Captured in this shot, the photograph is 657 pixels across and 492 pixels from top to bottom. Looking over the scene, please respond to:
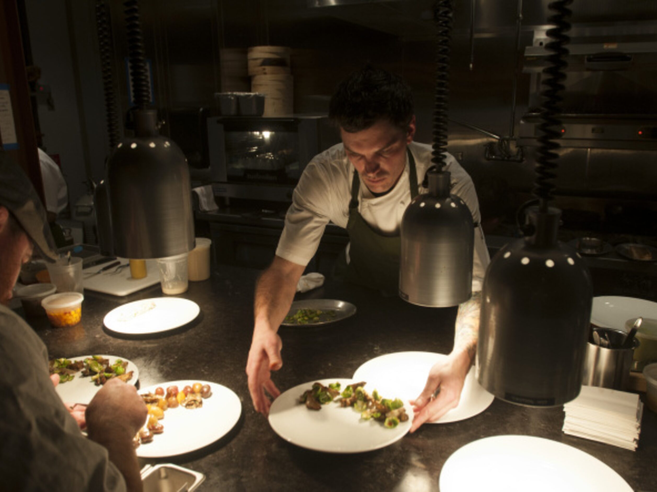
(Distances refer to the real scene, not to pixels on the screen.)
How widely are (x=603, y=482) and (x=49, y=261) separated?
1.34 metres

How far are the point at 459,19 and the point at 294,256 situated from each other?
8.09 ft

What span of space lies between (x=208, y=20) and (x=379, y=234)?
12.0 feet

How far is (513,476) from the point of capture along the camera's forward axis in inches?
47.4

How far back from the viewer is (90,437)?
1229 mm

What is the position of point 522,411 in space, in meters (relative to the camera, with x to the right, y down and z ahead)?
(0.54, 0.47, 1.47)

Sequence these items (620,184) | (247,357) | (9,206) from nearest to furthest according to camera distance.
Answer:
(9,206) < (247,357) < (620,184)

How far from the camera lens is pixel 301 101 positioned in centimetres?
496

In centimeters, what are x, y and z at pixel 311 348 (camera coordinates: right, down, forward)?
(-6, 36, 186)

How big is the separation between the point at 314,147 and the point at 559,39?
3252 mm

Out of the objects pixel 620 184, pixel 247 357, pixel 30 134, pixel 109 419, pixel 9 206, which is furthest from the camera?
pixel 620 184

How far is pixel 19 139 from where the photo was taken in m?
3.05

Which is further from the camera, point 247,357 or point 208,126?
point 208,126

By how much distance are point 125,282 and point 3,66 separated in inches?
57.7

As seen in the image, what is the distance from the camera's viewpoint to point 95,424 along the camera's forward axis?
1223mm

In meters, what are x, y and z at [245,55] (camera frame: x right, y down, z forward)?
(-0.80, -1.84, 5.07)

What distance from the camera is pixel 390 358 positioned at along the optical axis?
1733mm

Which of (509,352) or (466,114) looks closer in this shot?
(509,352)

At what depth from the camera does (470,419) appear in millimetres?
1429

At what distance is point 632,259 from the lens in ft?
10.2

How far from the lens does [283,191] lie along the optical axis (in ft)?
13.5

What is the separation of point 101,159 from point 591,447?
230 inches

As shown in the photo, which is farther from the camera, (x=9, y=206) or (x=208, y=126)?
(x=208, y=126)
